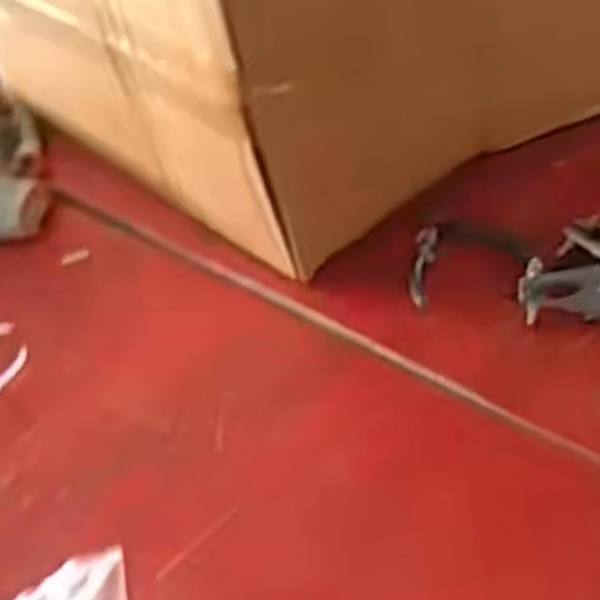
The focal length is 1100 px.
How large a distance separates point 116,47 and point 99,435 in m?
0.281

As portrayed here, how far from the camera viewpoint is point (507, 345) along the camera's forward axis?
73.9cm

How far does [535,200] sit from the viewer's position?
81.2 cm

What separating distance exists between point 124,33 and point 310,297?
0.223 m

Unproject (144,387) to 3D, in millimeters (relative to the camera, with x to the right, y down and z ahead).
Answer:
(-107, 63, 788)

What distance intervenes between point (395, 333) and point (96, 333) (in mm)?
225

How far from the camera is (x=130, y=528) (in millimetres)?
702

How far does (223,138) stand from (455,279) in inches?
7.34

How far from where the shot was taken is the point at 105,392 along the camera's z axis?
2.606 ft

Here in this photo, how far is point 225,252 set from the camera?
871 millimetres

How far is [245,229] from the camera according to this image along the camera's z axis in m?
0.845

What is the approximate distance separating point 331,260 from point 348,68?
0.139 metres

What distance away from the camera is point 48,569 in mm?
688

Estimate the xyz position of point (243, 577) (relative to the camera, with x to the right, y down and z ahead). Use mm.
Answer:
(-34, 167, 657)

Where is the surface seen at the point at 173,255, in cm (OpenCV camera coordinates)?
(-9.6, -3.3, 88.4)

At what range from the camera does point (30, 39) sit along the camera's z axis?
0.956 metres

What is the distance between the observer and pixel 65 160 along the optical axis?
39.93 inches
